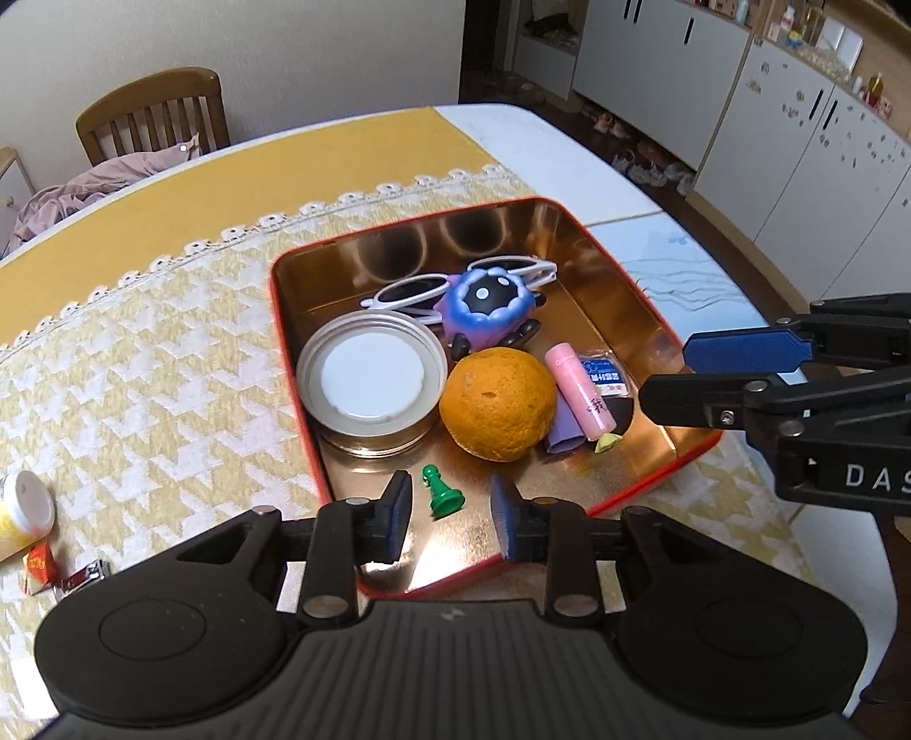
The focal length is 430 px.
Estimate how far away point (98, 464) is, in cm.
19.9
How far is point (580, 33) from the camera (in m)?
1.86
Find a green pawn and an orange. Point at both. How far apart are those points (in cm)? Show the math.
Green pawn: at (447, 499), depth ~ 19.0 cm
Orange: at (498, 402), depth ~ 17.8 cm
Gap across the image ~ 5.0 cm
Depth gap = 19.0 - 17.8 = 1.2 cm
Distance = sqrt(gap across the image**2 + depth gap**2) = sqrt(5.0**2 + 1.2**2) = 5.1 cm
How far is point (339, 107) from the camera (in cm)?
98.9
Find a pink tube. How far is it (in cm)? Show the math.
Position in the image: (586, 404)
Opposite edges: (553, 347), (603, 434)
Size in the image = sqrt((603 - 553)**2 + (434 - 347)**2) = 100 px
True size ~ 5.2 cm
Depth = focal length * true size / size in the image = 430 * 5.2 / 100 = 22.4 cm
